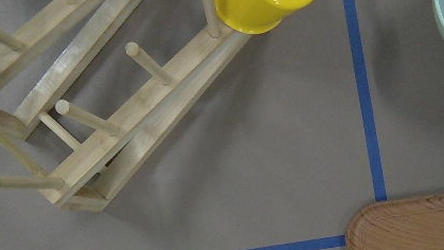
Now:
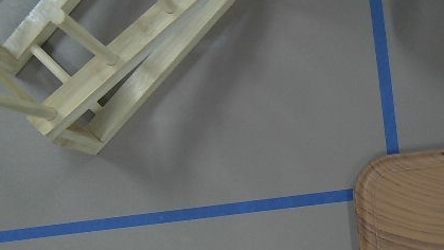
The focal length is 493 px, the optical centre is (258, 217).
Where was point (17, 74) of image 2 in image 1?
[27, 139]
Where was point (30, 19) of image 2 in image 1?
[37, 89]
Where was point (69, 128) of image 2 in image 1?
[76, 194]
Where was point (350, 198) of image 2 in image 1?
[342, 244]
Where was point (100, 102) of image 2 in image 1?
[105, 164]
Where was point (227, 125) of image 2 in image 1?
[224, 179]
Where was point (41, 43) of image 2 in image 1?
[49, 110]
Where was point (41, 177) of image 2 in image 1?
[52, 233]
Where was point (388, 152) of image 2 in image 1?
[376, 199]
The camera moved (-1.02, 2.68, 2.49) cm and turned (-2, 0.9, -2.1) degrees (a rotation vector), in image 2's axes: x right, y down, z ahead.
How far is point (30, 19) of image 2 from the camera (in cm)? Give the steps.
Same point in image 1: (37, 89)
Lens distortion: small
Without the rotation = (37, 89) rotated by (2, -0.9, 2.1) degrees = (31, 61)
Disparity in y = 61 - 19 = 42 px
Pixels from centre = 61 - 217 = -156 px
Depth = (focal length * move down - pixels from centre * move ahead) / disparity = (493 * 2.68 - (-156) * 2.49) / 42 = (1321.24 - (-388.44)) / 42 = 1709.68 / 42 = 40.7 cm
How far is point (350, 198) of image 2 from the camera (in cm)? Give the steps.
Same point in image 1: (342, 244)
Lens distortion: small
Without the rotation = (342, 244) rotated by (2, -0.9, 2.1) degrees = (333, 230)
Disparity in y = 230 - 198 = 32 px
Pixels from centre = 230 - 217 = 13 px
Depth = (focal length * move down - pixels from centre * move ahead) / disparity = (493 * 2.68 - 13 * 2.49) / 32 = (1321.24 - 32.37) / 32 = 1288.87 / 32 = 40.3 cm
